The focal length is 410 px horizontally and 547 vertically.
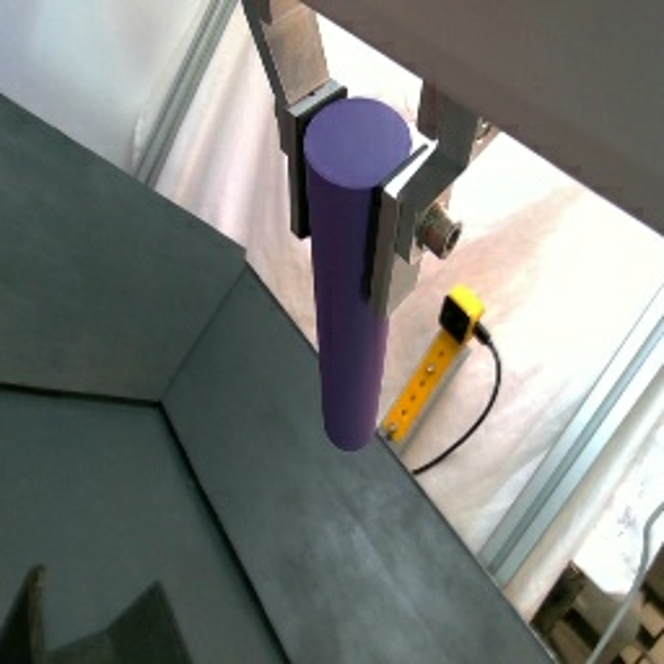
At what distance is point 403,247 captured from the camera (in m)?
0.111

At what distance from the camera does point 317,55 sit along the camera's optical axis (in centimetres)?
12.6

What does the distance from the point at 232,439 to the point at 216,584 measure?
0.133 m

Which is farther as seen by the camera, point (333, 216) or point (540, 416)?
point (540, 416)

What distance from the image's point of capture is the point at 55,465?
0.362 metres

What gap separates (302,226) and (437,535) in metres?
0.387

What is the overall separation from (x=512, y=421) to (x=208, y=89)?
2.743ft

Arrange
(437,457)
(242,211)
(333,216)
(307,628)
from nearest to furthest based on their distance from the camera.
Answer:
(333,216)
(307,628)
(437,457)
(242,211)

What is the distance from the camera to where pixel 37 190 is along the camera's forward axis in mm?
407

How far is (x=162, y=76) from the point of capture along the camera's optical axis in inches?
38.19

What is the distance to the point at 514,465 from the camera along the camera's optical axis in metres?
0.518

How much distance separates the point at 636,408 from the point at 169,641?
0.511 meters

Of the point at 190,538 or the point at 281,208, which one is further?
the point at 281,208

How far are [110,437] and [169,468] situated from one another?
0.069 metres

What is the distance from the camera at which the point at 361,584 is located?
0.418 meters

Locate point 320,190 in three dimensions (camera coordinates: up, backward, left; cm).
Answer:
(3.2, -11.9, 0.1)

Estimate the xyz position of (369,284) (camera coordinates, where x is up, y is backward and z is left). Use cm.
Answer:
(1.3, -14.0, -1.6)

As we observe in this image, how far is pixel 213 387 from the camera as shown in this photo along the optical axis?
0.534 m

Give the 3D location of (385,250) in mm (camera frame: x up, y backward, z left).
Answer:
(18, -115, -17)

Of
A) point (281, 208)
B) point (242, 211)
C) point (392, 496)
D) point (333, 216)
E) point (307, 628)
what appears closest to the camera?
point (333, 216)

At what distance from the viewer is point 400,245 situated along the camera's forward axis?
4.37 inches

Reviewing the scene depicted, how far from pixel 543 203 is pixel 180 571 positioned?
563mm

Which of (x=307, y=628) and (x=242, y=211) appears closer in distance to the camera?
(x=307, y=628)
